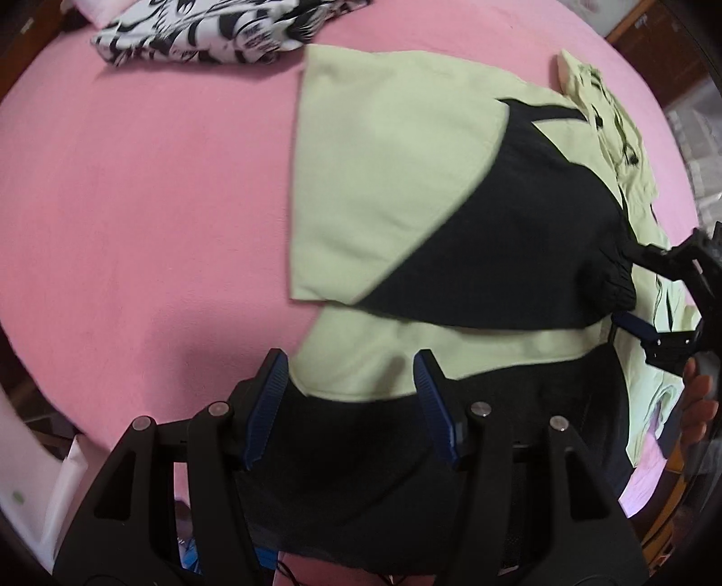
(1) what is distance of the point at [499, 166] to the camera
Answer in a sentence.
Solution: It's roughly 152mm from the lens.
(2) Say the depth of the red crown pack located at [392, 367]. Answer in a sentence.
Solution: I can't answer that: there isn't a red crown pack in the photo.
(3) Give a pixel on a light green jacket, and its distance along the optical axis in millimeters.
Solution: [384, 171], 145mm
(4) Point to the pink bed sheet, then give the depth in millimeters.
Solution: [135, 203], 147mm
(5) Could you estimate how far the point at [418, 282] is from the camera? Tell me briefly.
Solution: About 148mm from the camera.
